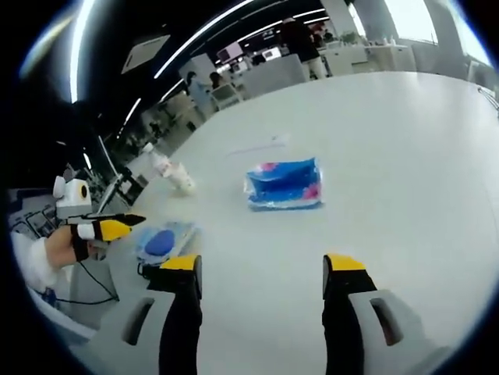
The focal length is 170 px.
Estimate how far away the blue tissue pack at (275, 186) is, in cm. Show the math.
Real size ≈ 13.2 cm
Endpoints: (245, 189), (321, 182)
Size in the image = √((321 − 245)² + (189 − 182)²) = 76 px
Distance from the camera = focal length × real size / size in the image = 170 × 13.2 / 76 = 29.5 cm
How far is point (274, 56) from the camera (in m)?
2.599
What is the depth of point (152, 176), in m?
1.946
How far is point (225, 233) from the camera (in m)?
0.277
